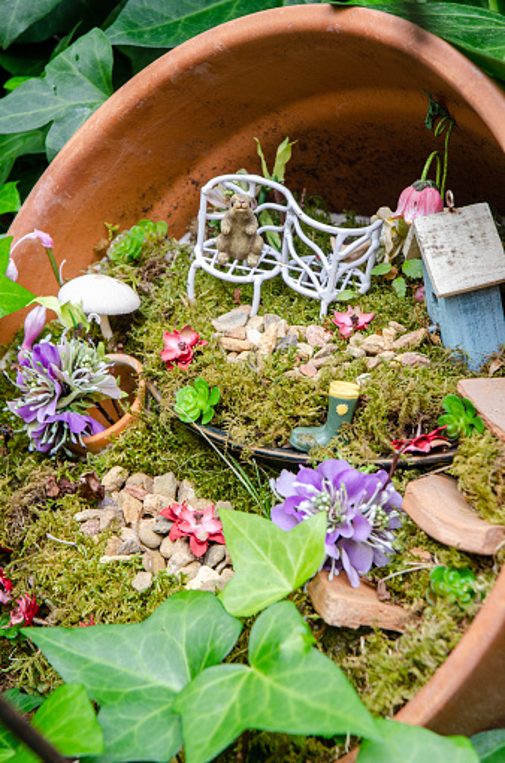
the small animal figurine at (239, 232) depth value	0.447 m
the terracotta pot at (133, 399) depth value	0.496 m
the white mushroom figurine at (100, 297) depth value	0.443 m
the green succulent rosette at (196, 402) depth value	0.405 m
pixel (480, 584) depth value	0.308 m
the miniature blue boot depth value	0.375 m
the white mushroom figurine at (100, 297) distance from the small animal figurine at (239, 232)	0.090 m
